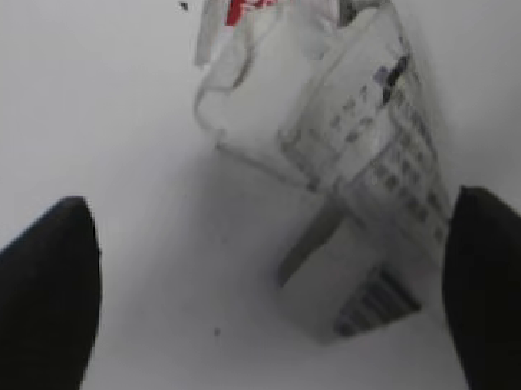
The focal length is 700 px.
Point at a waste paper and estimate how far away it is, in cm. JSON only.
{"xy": [322, 116], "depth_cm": 15.9}
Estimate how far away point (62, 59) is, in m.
0.166
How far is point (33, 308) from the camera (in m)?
0.092
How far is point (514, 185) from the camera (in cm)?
16.6
